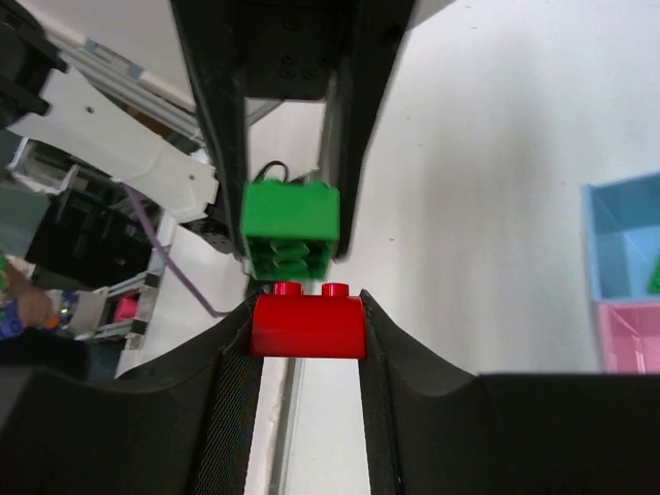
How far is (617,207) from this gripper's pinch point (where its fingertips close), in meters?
0.23

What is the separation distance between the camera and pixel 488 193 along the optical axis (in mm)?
380

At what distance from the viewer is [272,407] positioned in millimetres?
491

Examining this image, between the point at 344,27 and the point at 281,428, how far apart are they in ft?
1.45

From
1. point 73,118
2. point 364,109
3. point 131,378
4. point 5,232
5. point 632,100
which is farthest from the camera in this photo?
point 5,232

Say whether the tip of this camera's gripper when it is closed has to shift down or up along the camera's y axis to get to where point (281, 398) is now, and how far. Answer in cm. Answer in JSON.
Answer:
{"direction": "down", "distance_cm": 15.9}

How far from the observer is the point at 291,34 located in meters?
0.15

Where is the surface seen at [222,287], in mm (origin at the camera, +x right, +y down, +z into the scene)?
(-184, 57, 688)

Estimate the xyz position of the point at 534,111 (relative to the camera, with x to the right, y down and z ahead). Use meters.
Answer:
(0.191, -0.132, 0.374)

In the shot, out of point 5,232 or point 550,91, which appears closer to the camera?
point 550,91

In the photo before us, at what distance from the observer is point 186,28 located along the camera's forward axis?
0.391 feet

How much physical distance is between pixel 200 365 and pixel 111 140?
378 mm

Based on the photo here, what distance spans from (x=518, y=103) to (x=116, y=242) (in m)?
2.21

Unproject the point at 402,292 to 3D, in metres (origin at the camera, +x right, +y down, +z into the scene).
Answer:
(0.074, 0.040, 0.413)

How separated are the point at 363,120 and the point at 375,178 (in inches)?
14.55

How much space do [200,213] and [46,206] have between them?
6.473 feet

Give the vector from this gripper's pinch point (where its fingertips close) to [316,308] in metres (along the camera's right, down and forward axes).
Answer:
(0.002, -0.001, -0.035)

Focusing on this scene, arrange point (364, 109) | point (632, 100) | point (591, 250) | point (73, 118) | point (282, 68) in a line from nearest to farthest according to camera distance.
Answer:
point (364, 109), point (282, 68), point (591, 250), point (632, 100), point (73, 118)

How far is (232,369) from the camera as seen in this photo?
91 millimetres

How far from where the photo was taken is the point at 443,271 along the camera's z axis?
38.6 cm

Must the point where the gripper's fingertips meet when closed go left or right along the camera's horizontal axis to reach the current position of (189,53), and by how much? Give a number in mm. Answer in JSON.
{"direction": "left", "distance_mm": 37}

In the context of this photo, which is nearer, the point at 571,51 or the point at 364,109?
the point at 364,109

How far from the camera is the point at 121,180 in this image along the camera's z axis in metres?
0.41

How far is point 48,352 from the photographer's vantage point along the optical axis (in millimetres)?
922

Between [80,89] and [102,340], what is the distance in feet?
2.67

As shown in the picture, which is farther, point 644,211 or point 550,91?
point 550,91

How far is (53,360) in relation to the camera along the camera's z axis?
0.92m
